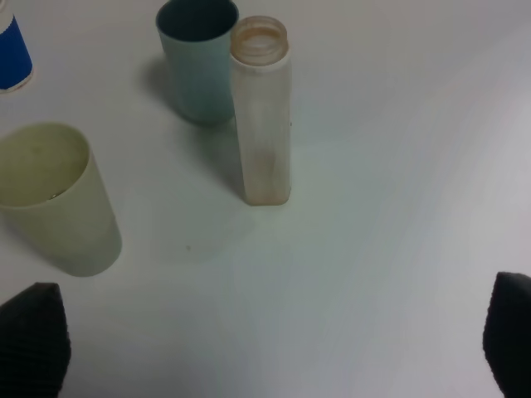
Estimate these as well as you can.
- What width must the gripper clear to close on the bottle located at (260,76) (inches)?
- 1.4 inches
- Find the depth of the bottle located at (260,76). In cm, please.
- 31.0 centimetres
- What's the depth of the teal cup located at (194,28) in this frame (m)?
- 0.454 metres
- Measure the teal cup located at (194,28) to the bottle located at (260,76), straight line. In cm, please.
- 17.4 centimetres
